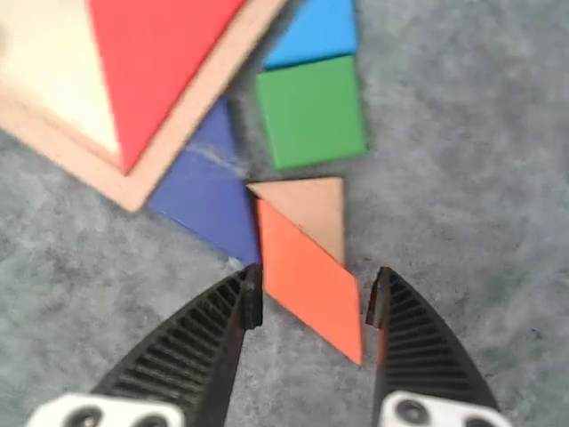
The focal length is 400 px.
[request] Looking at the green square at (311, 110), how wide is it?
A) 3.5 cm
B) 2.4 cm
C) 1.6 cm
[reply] A
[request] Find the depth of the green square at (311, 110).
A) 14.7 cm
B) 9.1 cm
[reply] A
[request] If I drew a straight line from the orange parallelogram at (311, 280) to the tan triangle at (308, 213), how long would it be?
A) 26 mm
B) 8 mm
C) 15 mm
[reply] A
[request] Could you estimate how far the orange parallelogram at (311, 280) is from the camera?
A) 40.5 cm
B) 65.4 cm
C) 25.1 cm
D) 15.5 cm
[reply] D
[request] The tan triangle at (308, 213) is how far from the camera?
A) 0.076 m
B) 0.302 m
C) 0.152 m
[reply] C
